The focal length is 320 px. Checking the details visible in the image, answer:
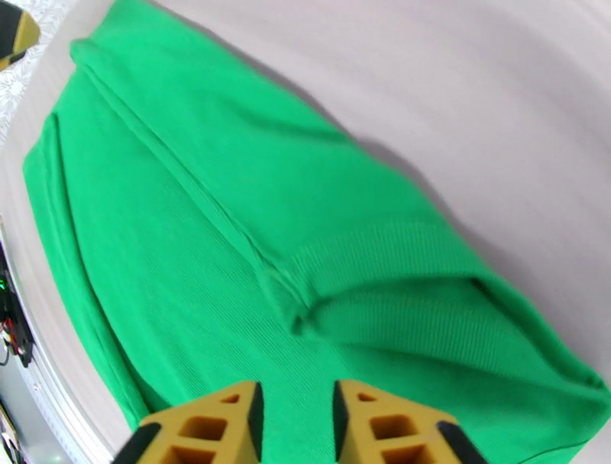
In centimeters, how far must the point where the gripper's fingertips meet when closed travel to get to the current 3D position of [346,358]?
5.3

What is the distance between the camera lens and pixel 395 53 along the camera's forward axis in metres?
0.138

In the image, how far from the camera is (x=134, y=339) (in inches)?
7.27

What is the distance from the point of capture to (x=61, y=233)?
218 mm

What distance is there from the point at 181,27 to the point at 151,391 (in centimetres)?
25.9

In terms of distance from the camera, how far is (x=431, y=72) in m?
0.132

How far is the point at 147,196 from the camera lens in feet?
0.603

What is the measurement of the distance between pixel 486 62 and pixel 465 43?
0.016m

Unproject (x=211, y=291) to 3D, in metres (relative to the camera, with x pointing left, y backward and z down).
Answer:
(0.048, -0.165, 0.029)

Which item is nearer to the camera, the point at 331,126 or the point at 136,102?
the point at 331,126

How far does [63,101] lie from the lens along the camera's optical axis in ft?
0.802

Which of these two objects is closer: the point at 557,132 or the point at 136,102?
the point at 557,132

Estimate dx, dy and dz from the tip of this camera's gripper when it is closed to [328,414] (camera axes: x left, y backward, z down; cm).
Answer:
(-1.1, -5.1, 4.0)

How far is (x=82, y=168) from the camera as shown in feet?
0.707

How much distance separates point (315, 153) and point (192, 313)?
0.108 meters

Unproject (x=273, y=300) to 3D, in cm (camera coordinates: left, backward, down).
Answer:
(1.4, -15.1, 3.1)

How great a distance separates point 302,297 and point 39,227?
28.4 centimetres

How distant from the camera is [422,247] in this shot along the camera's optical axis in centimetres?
12.8

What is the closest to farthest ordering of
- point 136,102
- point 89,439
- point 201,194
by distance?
point 201,194 < point 136,102 < point 89,439

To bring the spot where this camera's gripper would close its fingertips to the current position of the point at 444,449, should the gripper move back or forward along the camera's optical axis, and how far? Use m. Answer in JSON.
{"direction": "back", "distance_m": 0.040}

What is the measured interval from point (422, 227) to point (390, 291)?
3.0cm

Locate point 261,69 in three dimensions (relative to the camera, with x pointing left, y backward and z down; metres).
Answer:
(0.023, -0.162, -0.094)

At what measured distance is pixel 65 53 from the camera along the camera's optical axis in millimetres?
268

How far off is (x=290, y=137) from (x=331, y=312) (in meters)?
0.085

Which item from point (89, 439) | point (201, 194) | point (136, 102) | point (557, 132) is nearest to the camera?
point (557, 132)

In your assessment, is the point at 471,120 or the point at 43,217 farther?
the point at 43,217

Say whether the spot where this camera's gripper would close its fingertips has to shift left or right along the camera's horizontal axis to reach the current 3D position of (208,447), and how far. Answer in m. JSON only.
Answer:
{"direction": "left", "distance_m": 0.022}
